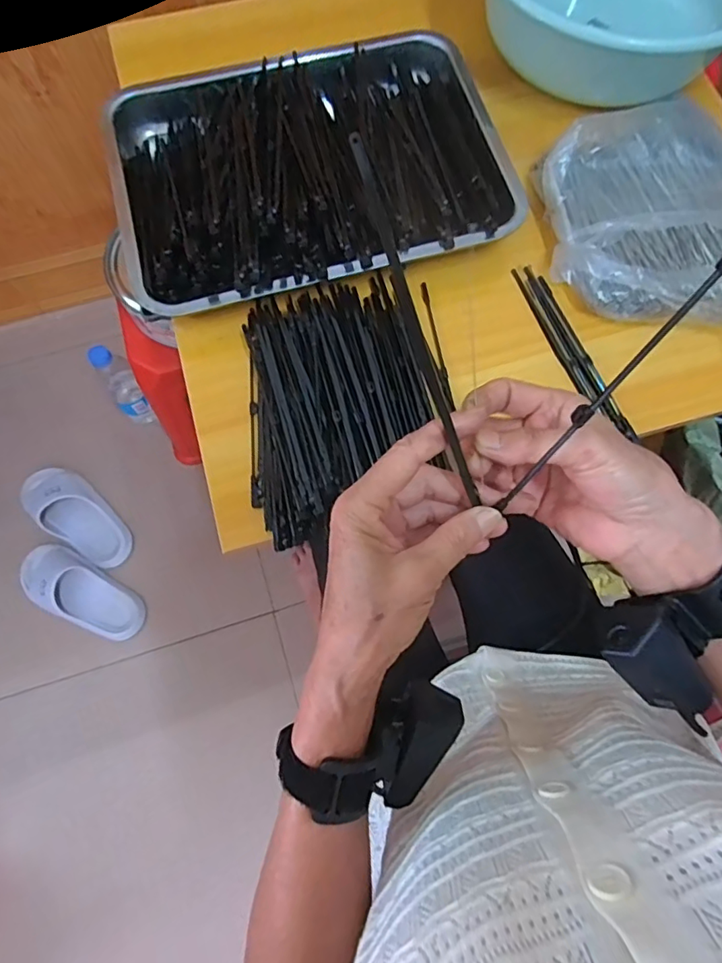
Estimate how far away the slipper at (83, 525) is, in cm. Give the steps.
Edge pixels: (33, 473), (123, 563)
Real size across the view ~ 21.8 cm
Size in pixels = sqrt((123 - 33)**2 + (563 - 473)**2) = 127 px
Focal length ~ 530 px
Distance = focal length * real size / size in pixels = 530 * 21.8 / 127 = 91.0 cm
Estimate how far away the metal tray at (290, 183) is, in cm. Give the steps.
Edge pixels: (115, 211), (495, 126)
Real size across the view ~ 34.7 cm
Size in pixels = sqrt((495 - 115)**2 + (211 - 126)**2) = 389 px
Distance = focal length * real size / size in pixels = 530 * 34.7 / 389 = 47.3 cm
